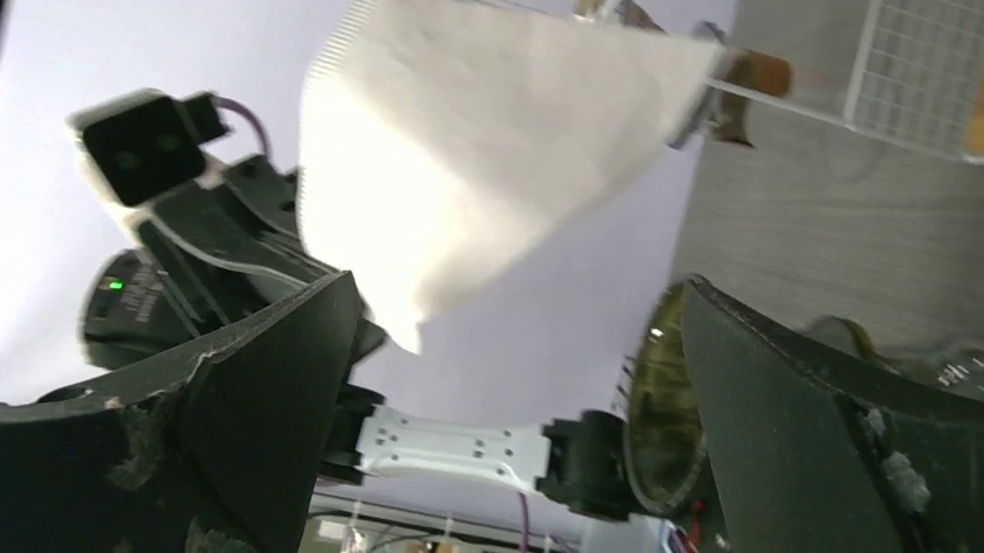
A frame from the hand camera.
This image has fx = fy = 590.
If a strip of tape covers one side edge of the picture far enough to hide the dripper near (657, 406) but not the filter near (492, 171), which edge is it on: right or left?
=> right
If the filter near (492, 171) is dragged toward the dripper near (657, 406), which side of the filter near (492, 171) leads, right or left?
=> right
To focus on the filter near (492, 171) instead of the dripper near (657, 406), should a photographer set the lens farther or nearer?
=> nearer
